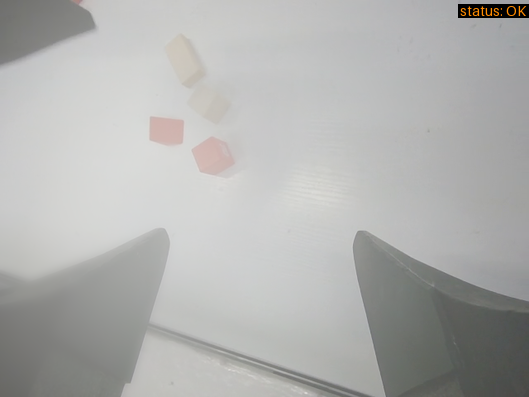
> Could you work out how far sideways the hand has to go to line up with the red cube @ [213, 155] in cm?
5.6 left
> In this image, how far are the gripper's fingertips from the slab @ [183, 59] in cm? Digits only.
30.9
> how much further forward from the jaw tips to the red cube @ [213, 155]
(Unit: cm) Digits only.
16.9
